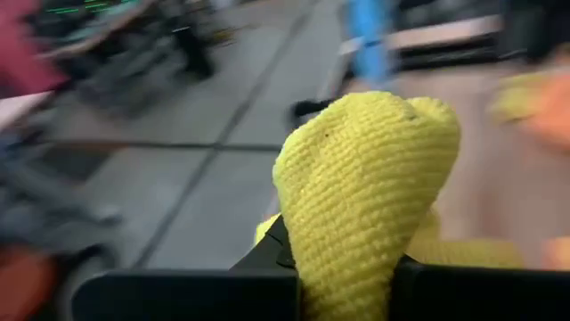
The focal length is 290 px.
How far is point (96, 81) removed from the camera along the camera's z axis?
3075 millimetres

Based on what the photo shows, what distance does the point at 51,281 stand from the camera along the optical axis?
1749mm

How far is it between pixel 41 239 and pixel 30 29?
2.019m

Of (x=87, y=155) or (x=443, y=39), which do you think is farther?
(x=87, y=155)

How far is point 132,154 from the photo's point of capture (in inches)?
102.91

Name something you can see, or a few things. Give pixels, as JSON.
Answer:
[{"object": "yellow towel", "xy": [365, 196]}]

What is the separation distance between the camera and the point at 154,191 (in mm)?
2117

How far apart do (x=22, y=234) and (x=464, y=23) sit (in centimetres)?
304.8

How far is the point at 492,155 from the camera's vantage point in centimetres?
41.7

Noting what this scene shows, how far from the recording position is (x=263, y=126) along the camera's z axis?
2.206 metres

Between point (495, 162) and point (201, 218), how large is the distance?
162.2cm

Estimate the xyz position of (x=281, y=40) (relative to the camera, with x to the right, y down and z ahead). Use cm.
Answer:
(-5.8, -136.7, 320.8)

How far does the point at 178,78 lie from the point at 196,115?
106.2cm

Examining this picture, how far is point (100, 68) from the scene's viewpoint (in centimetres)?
307.1

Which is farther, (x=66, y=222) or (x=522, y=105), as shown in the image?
(x=66, y=222)

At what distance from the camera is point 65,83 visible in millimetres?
3089

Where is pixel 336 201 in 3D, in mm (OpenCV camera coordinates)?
(11, 8, 64)
